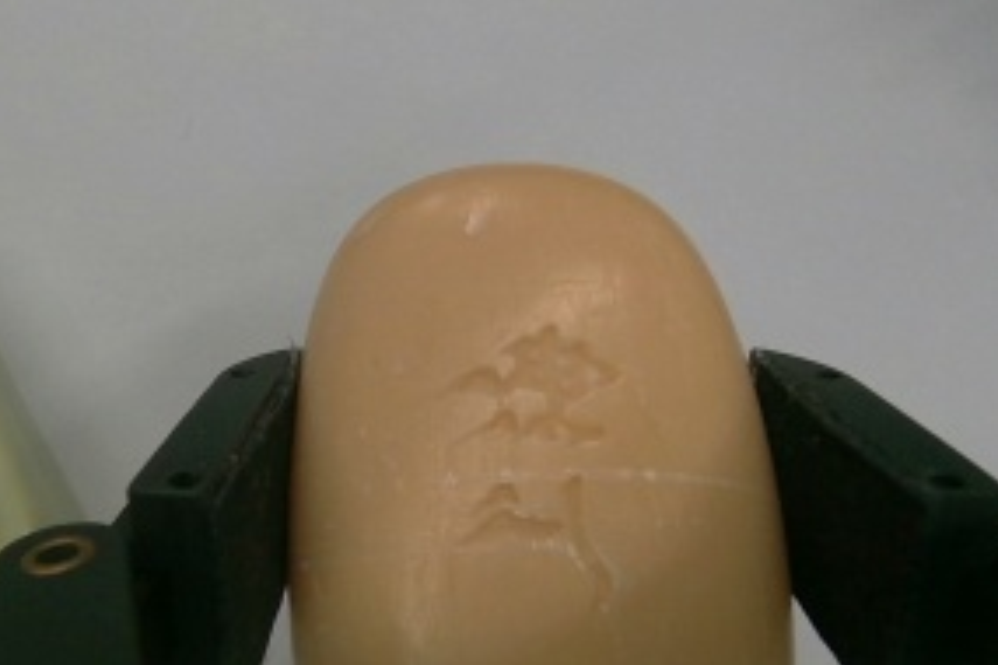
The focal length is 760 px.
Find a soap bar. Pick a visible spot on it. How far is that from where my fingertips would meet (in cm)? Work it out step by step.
Where the fingertips would meet: at (509, 411), depth ≈ 11.4 cm
Soap bar: at (541, 586), depth ≈ 7.1 cm
Ahead = object depth - fingertip depth = 7.1 - 11.4 = -4.3 cm
Right of the fingertips ≈ -0.1 cm
Down from the fingertips ≈ 1.4 cm
Straight-line distance = √(ahead² + right² + down²) = √((-4.3)² + (-0.1)² + 1.4²) = 4.5 cm
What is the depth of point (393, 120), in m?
0.23
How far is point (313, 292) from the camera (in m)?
0.20
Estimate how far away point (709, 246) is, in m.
0.22
